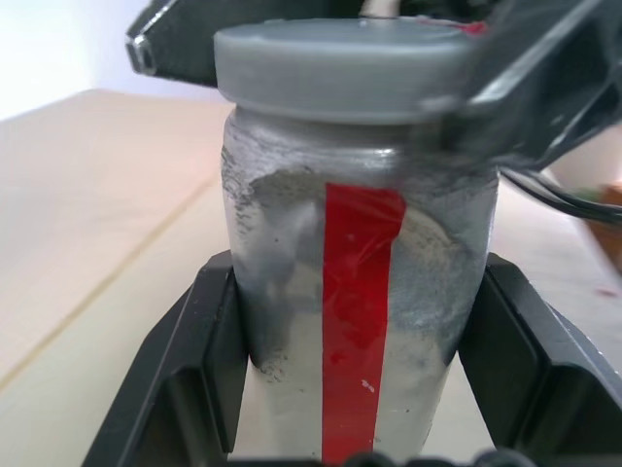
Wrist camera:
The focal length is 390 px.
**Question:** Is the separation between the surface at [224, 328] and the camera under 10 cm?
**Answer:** yes

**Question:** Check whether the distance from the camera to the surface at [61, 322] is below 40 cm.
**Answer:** yes

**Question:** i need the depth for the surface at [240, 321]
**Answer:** 8.0 cm

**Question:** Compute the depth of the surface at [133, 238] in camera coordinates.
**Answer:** 32.4 cm

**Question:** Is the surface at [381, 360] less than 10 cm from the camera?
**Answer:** yes

